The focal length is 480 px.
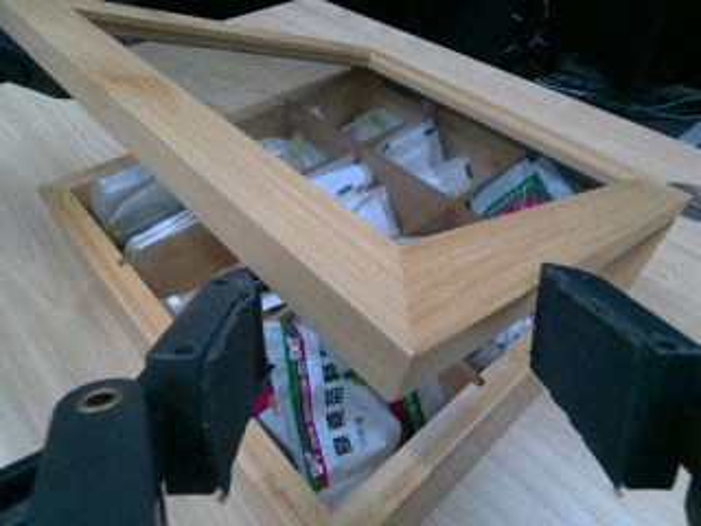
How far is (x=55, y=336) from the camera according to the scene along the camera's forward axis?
0.881ft

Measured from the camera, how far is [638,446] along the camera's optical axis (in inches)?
2.71

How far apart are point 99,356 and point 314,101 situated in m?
0.20

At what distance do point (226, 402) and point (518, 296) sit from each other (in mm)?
65

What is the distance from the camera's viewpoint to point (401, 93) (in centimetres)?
32.2

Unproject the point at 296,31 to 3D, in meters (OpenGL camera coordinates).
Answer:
(-0.065, 0.282, -0.580)

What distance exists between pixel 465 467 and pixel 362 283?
14.7cm

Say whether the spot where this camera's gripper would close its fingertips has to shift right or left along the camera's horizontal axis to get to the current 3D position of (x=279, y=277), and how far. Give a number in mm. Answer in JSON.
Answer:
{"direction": "left", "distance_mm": 26}

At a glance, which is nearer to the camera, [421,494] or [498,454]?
[421,494]

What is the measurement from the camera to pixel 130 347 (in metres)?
0.26

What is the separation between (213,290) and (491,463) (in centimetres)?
18.6

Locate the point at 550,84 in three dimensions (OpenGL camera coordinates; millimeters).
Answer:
(804, 716, -1888)

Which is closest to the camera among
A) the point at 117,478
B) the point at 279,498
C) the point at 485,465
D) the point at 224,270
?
the point at 117,478

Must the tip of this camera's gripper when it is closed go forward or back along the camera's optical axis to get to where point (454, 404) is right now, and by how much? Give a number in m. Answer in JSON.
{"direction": "forward", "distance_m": 0.050}

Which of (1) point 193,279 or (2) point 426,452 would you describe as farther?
(1) point 193,279

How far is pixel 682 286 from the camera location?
30.1 centimetres

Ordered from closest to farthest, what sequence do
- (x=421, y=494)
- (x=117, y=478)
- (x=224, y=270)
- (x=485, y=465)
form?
(x=117, y=478)
(x=421, y=494)
(x=485, y=465)
(x=224, y=270)

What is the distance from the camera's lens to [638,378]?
2.63 inches

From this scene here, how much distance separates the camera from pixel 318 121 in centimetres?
28.9

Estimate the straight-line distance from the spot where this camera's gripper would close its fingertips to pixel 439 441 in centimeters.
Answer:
6.8

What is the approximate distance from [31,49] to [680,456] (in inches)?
9.46

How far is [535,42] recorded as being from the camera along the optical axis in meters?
1.78

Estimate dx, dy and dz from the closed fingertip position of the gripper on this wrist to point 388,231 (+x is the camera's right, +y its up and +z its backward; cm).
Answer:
(1.0, 2.4, -15.0)

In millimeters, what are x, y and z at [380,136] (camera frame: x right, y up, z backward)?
(18, 74, -281)

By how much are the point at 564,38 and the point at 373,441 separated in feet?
7.02

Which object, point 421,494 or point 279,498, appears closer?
point 279,498

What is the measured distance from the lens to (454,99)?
0.30 meters
